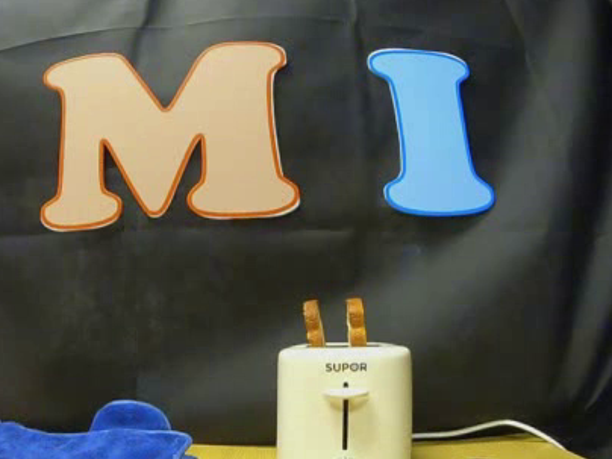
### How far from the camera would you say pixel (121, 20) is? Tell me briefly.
In this image, the depth of pixel (121, 20) is roughly 773 millimetres.

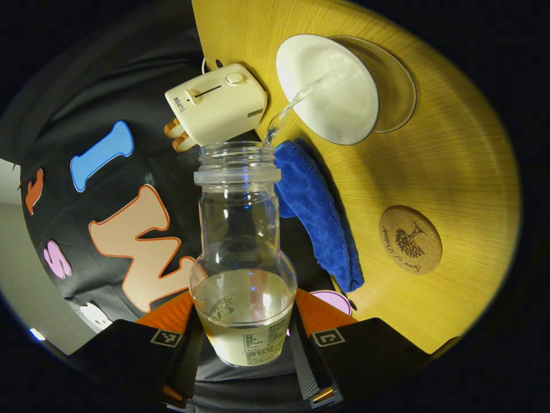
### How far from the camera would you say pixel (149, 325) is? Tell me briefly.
In this image, the depth of pixel (149, 325) is roughly 60 millimetres.

